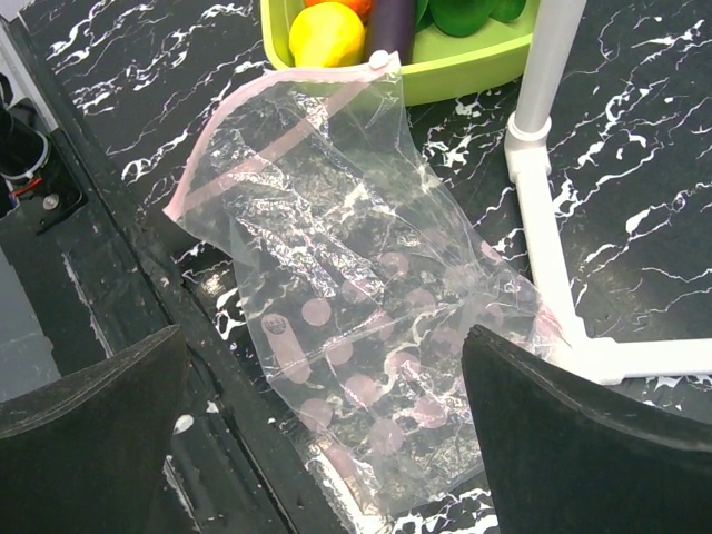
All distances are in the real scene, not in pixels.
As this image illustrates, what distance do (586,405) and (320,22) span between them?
453 mm

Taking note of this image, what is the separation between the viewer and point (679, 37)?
18.04 inches

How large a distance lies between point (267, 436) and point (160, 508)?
110 mm

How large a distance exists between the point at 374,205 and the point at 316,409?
18.9cm

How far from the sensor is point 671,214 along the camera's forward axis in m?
0.406

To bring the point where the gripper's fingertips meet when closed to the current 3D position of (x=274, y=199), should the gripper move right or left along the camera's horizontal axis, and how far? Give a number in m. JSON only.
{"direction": "left", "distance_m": 0.054}

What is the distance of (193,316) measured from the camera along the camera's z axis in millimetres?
456

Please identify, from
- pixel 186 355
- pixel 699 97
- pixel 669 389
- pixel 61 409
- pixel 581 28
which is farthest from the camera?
pixel 581 28

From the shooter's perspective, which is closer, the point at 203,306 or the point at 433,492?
the point at 433,492

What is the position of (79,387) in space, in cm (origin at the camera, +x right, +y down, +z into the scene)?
(-5.3, 2.3, 8.9)

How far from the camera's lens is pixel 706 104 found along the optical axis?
1.418 feet

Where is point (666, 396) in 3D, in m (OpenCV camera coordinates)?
(0.227, 0.095, 0.362)

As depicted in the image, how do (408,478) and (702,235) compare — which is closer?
(408,478)

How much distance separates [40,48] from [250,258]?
49.9 centimetres

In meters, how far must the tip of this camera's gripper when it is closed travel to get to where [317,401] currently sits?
0.271

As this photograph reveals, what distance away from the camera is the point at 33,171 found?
527 millimetres

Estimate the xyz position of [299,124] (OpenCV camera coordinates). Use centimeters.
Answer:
(-4.4, -10.9, 36.9)

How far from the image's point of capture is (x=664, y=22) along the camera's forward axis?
46.6 cm

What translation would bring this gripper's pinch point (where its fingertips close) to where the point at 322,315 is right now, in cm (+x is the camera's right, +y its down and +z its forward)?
(-2.1, 2.2, 28.0)

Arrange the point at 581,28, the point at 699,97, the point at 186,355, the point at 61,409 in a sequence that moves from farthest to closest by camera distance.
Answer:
1. the point at 581,28
2. the point at 699,97
3. the point at 186,355
4. the point at 61,409

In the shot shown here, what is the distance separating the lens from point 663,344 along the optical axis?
35.3 centimetres

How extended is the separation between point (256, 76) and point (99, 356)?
0.342m

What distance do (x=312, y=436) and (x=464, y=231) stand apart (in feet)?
0.712

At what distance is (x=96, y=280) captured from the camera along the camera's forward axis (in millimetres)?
487

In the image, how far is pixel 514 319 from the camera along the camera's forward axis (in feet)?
1.302

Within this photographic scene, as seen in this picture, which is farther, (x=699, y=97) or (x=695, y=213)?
(x=699, y=97)

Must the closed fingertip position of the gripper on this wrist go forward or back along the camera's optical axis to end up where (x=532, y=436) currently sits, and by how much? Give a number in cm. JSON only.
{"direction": "back", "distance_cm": 4.9}
